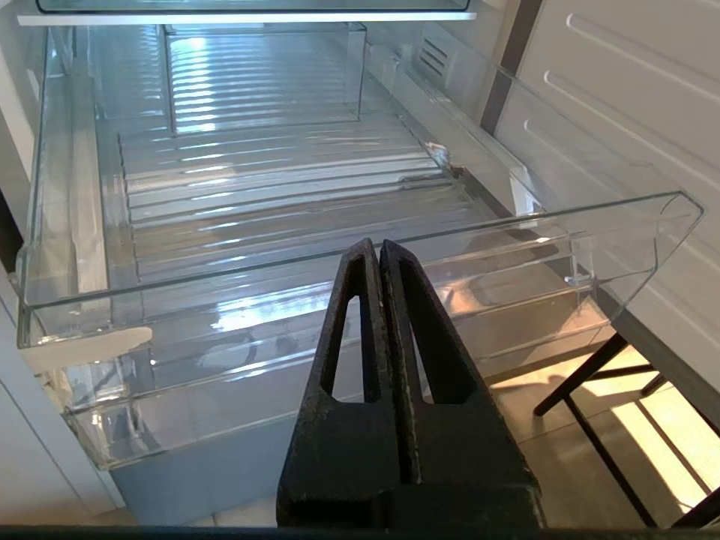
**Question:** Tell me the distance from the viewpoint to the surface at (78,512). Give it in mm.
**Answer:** Looks like 950 millimeters.

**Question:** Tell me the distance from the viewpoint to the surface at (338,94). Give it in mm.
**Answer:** Looks like 637 millimeters.

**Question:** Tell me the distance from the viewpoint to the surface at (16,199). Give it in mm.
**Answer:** Looks like 458 millimeters.

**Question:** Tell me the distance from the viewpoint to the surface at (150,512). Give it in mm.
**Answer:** Looks like 904 millimeters.

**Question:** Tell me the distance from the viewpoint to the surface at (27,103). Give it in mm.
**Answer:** Looks like 435 millimeters.

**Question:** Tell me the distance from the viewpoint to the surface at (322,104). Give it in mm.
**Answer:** Looks like 617 millimeters.

